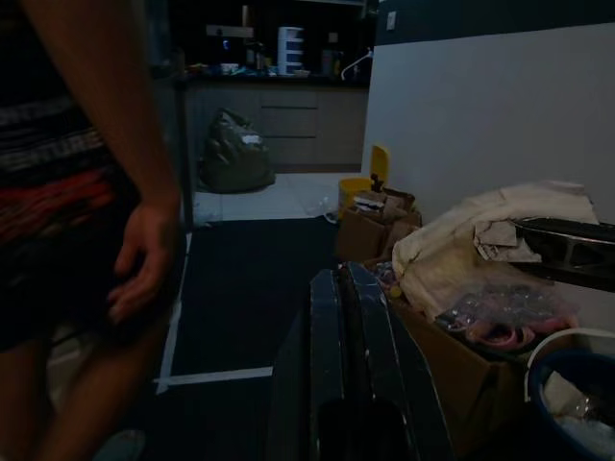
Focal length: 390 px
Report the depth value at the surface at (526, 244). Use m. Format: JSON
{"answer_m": 0.155}
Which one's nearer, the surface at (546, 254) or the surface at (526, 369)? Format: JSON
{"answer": "surface at (546, 254)"}
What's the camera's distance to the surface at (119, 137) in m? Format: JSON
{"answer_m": 0.443}
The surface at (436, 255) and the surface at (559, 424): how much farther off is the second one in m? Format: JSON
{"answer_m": 0.662}
